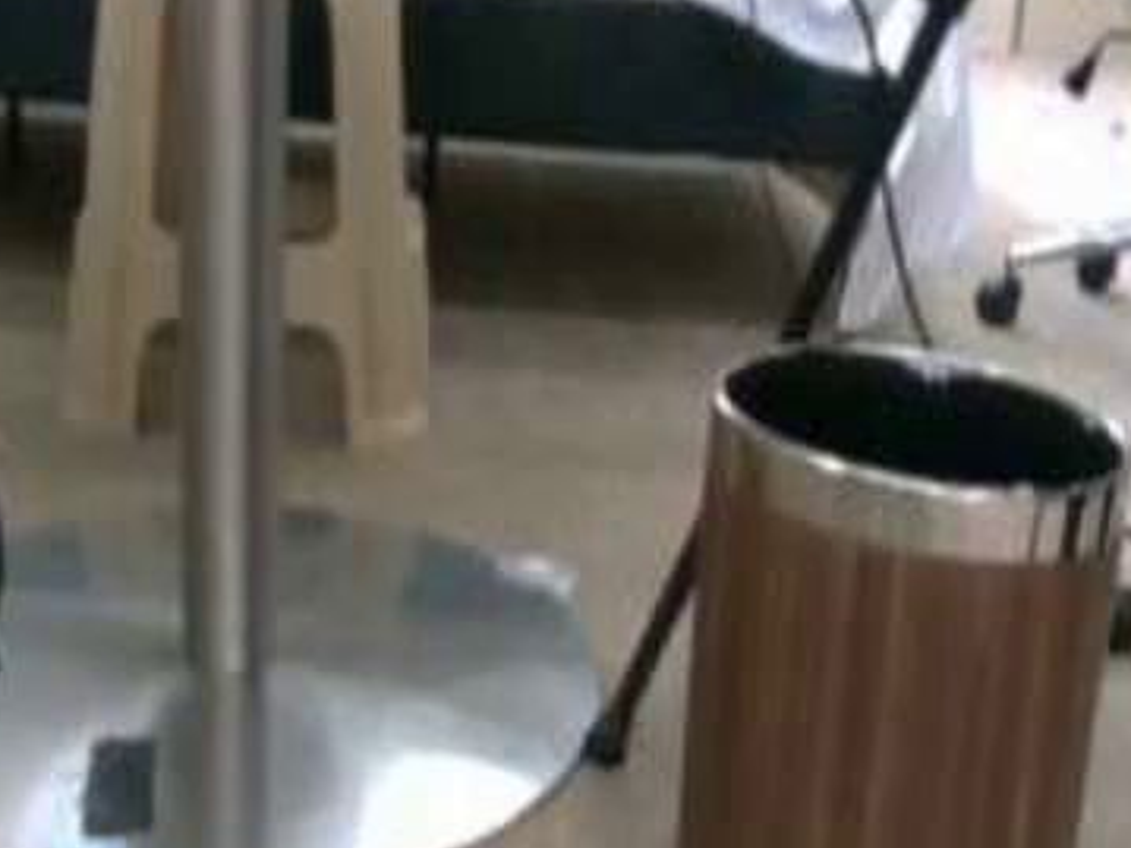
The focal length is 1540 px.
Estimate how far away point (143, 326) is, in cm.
154.6
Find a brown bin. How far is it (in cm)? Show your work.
Location: (908, 509)
Opposite edges: (693, 706), (1090, 755)
Size in pixels = √((1090 − 693)² + (755 − 706)²) = 400 px
Actual size ≈ 19.4 cm
Distance from the camera = focal length × actual size / size in pixels = 1540 × 19.4 / 400 = 74.7 cm
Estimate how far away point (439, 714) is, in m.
1.064
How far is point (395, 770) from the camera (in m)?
0.995
